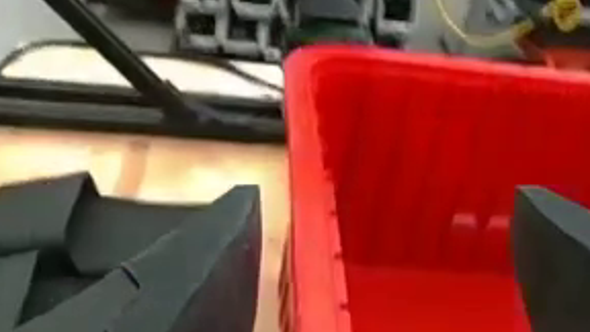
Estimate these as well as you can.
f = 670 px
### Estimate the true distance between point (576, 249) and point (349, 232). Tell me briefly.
Straight line: 19.0 inches.

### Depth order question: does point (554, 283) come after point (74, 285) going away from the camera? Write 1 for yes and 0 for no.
0

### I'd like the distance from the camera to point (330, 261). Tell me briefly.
Close to 12.1 inches.

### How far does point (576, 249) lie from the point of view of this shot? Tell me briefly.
The camera is 3.3 inches from point (576, 249).

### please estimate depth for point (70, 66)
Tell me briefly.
Approximately 30.2 inches.

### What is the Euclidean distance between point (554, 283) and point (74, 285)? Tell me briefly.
They're about 18.1 inches apart.

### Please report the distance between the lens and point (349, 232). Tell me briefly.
That's 22.2 inches.

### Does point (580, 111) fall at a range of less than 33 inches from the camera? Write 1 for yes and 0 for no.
1

